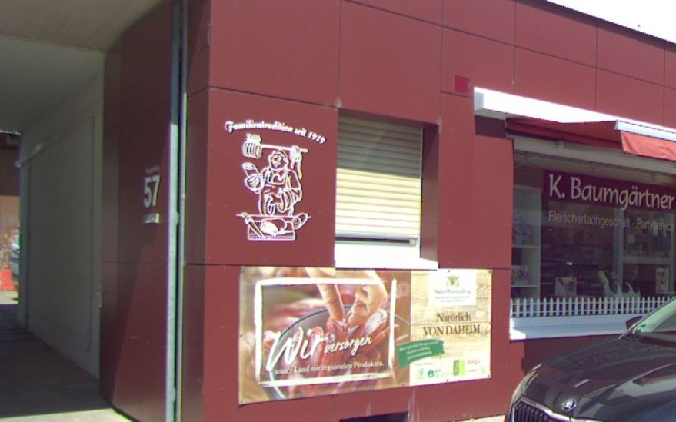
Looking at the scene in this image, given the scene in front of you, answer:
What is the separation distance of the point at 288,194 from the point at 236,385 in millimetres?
1445

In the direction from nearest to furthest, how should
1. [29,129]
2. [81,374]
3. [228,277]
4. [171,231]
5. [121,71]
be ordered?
[228,277]
[171,231]
[121,71]
[81,374]
[29,129]

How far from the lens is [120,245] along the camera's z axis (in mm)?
7491

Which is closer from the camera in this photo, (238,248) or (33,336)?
(238,248)

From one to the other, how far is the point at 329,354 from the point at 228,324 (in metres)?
0.89

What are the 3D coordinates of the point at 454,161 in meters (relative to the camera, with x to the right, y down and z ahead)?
(1.07, -0.44, 6.92)

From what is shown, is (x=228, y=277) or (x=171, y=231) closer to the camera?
(x=228, y=277)

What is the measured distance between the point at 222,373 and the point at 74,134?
5794 millimetres

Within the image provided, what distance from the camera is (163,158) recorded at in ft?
21.3

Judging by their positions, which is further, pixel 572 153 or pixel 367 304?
pixel 572 153

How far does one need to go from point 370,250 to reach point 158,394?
210 centimetres

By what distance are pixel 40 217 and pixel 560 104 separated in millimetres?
8428

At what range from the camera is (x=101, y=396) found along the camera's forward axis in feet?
26.6

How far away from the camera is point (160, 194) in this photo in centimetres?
657

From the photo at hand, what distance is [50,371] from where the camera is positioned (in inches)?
372

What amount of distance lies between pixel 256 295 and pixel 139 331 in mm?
1534

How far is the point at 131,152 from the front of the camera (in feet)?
23.8

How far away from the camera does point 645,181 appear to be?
28.1 ft

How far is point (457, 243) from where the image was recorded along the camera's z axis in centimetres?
692

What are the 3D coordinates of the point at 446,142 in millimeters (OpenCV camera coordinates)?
(988, -594, 6877)

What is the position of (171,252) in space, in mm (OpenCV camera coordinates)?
(-1272, 322, 6236)

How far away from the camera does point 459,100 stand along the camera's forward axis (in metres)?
6.98

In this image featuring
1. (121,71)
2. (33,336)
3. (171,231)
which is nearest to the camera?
(171,231)
